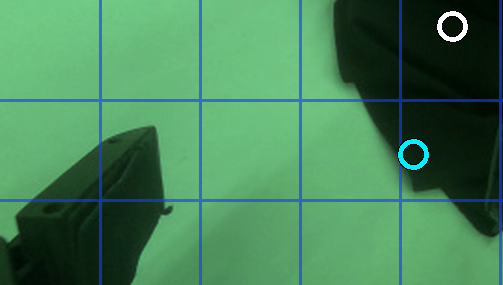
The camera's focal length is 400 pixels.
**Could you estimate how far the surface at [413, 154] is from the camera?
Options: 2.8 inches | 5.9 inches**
5.9 inches

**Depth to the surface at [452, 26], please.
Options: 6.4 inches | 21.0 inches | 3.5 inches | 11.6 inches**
6.4 inches

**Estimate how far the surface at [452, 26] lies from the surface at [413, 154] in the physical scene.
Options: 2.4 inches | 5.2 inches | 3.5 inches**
2.4 inches

